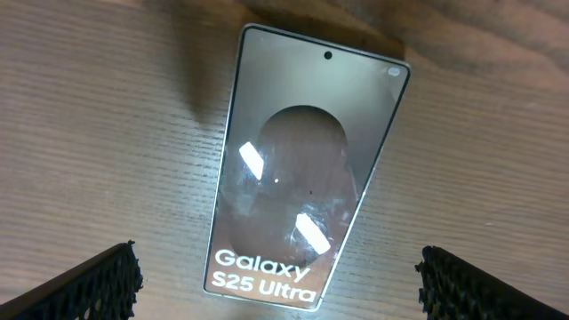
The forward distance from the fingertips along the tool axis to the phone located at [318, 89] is 7 centimetres.
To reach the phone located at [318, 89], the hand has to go right.
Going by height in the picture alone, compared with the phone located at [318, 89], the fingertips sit lower.
